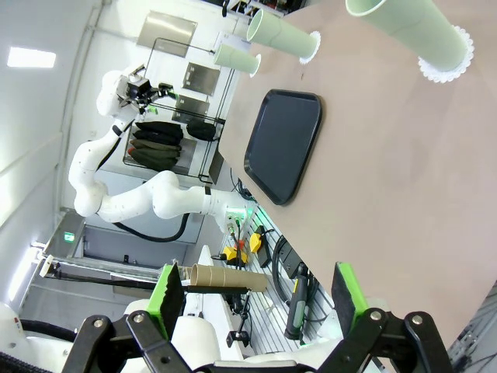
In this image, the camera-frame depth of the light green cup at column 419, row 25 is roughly 22.6 cm.
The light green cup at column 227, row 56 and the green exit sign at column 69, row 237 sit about 473.7 cm from each other.
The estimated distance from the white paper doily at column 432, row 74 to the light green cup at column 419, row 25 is 11.1 cm.
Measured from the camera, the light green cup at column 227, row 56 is 93.5 cm away.
